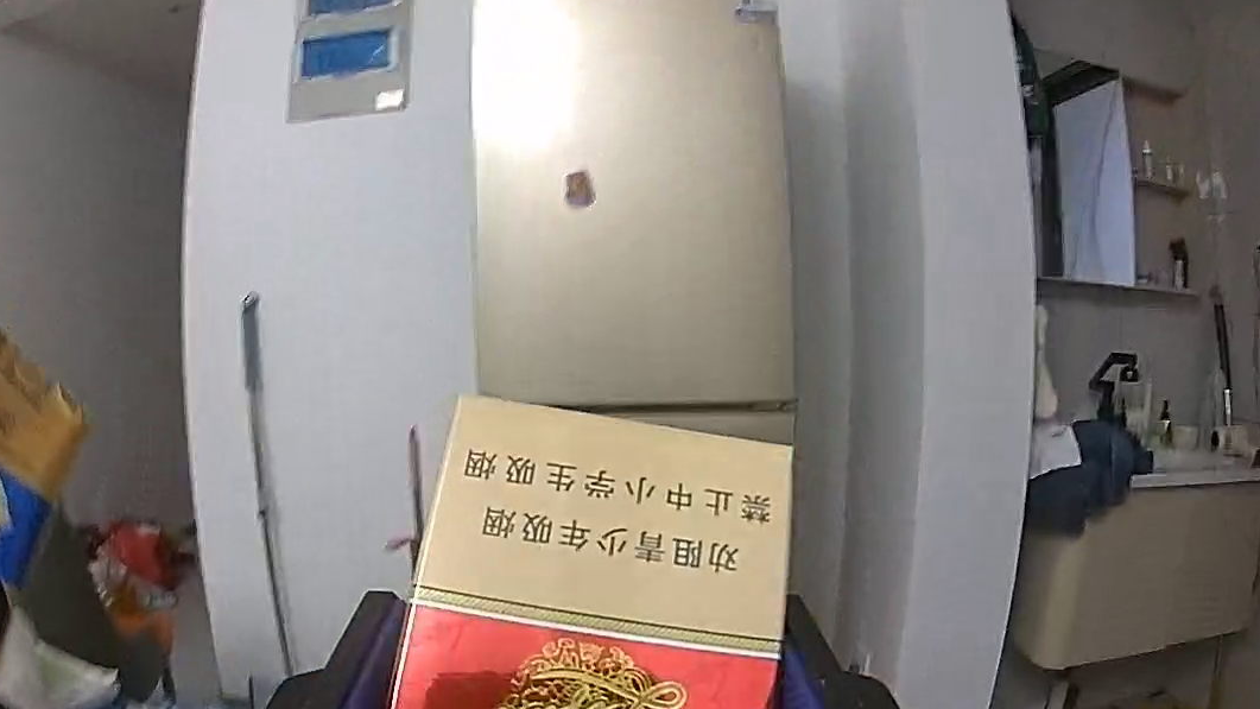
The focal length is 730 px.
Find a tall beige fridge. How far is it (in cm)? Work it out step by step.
Position in the image: (626, 68)
Opposite edges: (477, 195), (786, 189)
Size in the image = √((786 - 477)² + (195 - 189)²) = 309 px
Real size ≈ 50.6 cm
Depth = focal length · real size / size in the image = 730 · 50.6 / 309 = 119.5 cm
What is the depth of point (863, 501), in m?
1.55
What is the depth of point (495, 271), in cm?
117.1
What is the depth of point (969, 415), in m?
1.21
